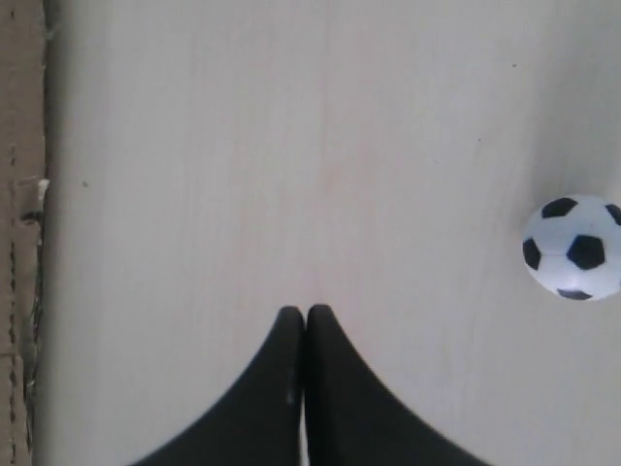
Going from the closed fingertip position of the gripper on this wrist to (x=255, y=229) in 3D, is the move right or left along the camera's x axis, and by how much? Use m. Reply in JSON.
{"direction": "left", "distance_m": 0.021}

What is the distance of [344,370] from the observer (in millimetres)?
86

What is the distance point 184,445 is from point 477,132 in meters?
0.153

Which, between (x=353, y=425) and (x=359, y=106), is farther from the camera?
(x=359, y=106)

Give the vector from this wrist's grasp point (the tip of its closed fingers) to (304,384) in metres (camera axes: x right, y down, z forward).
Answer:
(0.000, 0.003, -0.023)

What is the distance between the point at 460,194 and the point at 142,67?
0.133 metres

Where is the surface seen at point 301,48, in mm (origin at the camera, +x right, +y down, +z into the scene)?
(-3, -63, 181)

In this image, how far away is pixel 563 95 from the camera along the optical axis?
173 mm

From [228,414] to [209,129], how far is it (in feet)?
0.452

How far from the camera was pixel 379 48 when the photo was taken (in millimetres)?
178

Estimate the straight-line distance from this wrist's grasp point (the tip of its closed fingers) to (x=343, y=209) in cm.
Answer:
7.8

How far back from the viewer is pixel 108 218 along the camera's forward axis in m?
0.201

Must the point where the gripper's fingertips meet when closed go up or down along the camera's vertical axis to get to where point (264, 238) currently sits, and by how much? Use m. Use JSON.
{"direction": "up", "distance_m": 0.022}

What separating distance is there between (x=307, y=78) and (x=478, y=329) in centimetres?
11.9

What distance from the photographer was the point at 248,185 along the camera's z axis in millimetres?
192

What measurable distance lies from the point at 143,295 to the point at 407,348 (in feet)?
0.370

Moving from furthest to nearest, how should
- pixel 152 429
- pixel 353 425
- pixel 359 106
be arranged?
pixel 152 429 > pixel 359 106 > pixel 353 425

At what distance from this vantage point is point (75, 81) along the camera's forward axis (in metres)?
0.193

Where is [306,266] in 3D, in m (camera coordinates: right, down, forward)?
(-0.001, 0.021, 0.195)

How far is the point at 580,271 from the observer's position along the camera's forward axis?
0.490 feet

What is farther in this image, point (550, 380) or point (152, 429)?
point (152, 429)

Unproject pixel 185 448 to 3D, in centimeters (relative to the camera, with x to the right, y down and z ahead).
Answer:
(-1.6, 3.0, 6.2)

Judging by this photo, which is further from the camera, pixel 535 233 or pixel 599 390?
pixel 599 390

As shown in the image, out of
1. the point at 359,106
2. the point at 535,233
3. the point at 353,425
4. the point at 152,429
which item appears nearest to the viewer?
the point at 353,425

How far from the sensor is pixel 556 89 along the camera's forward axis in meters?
0.173

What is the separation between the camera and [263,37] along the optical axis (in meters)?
0.182

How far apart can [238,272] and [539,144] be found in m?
0.126
